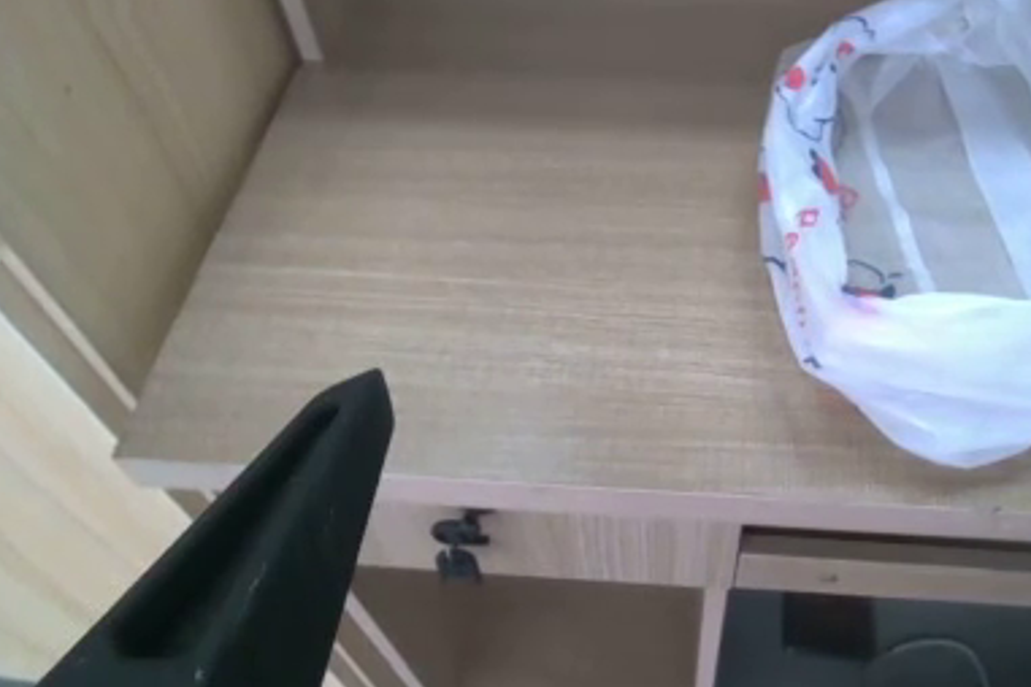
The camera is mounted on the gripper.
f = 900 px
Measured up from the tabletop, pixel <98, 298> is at 3 centimeters.
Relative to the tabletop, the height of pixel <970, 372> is 6 centimeters.
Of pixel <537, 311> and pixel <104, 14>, pixel <537, 311> is lower.
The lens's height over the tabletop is 38 centimeters.
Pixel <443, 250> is 0 centimeters above the tabletop.
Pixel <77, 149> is 9 centimeters above the tabletop.
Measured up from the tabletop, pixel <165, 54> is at 8 centimeters.
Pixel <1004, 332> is 8 centimeters above the tabletop.
